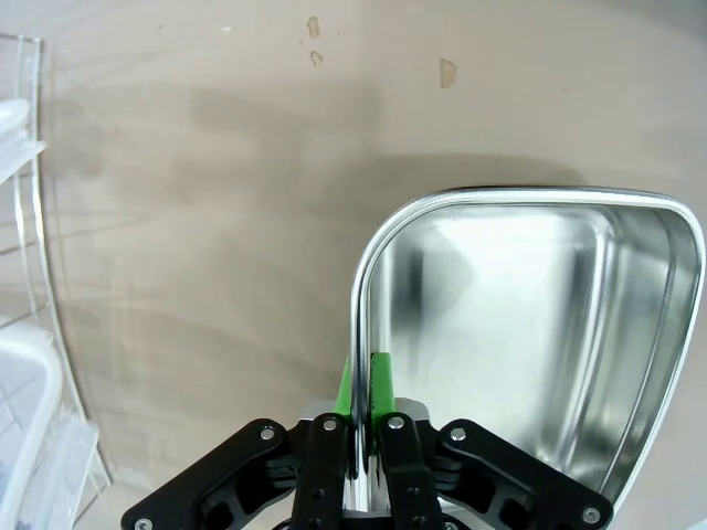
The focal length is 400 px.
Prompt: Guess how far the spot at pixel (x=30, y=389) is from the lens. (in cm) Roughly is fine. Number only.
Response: 14

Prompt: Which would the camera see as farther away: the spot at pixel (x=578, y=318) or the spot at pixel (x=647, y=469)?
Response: spot at pixel (x=647, y=469)

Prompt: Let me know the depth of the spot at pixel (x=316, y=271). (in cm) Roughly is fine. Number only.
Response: 18

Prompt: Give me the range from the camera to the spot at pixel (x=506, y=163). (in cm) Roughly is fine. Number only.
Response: 16

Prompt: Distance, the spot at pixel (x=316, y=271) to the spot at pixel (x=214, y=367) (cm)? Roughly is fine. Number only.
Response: 8

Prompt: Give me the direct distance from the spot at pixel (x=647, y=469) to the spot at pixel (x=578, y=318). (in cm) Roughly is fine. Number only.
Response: 19

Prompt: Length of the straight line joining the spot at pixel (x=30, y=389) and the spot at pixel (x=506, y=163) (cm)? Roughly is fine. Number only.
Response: 24

